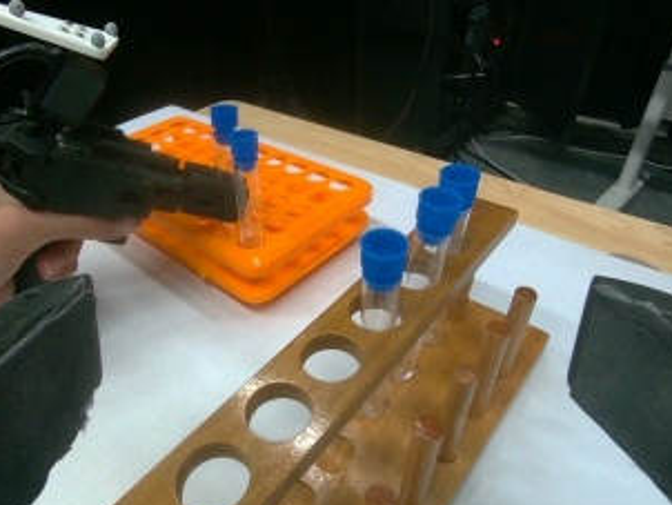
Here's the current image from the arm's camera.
If this photo were flipped top to bottom, would the test tube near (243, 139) appear to the left or right of the blue cap near (383, 245)?
left

A person stands opposite the camera, facing it. Is 'reach right from the blue cap near (383, 245)' the right advice for getting the test tube?
yes

